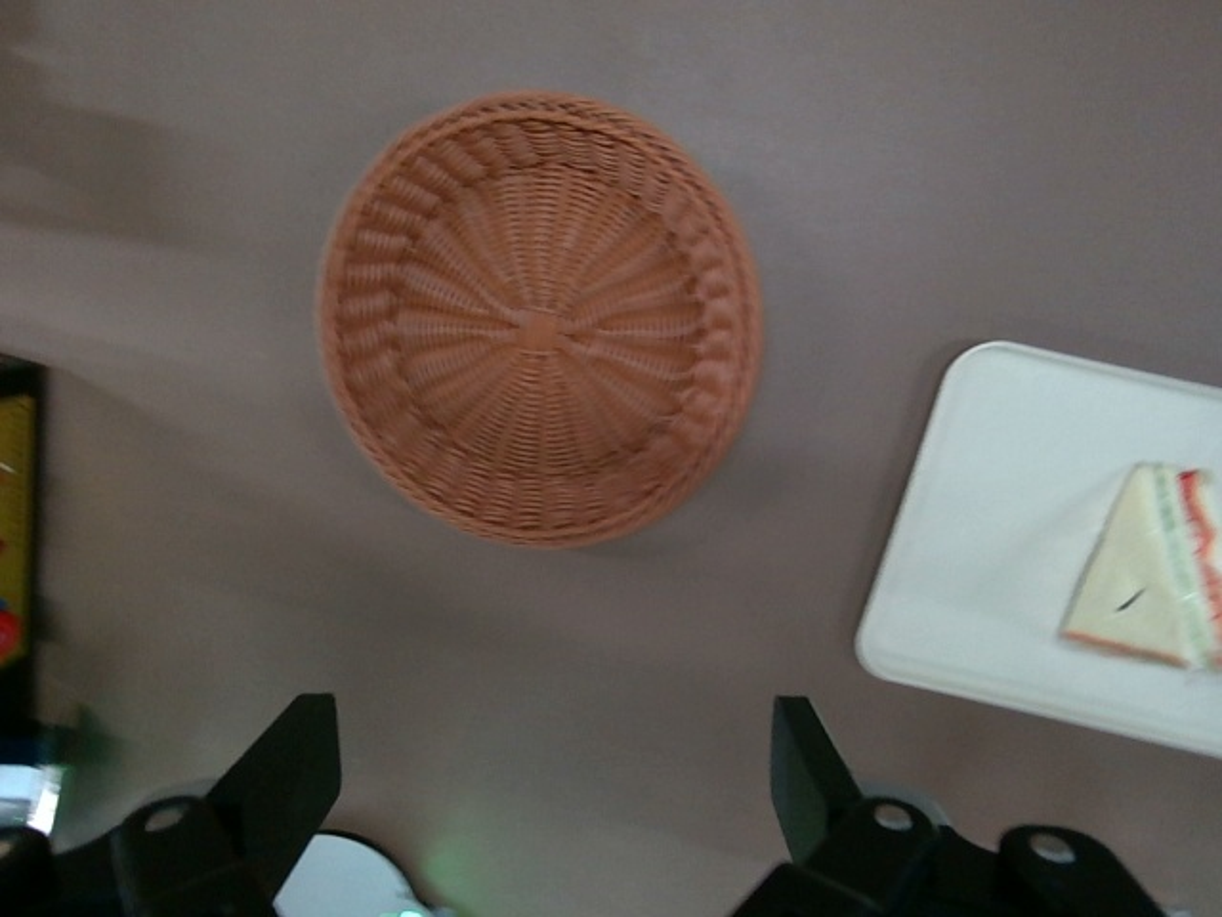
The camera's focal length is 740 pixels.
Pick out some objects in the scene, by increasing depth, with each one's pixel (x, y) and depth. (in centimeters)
- brown wicker basket: [539, 318], 52.0 cm
- white tray: [1022, 461], 52.8 cm
- black yellow box: [21, 383], 55.6 cm

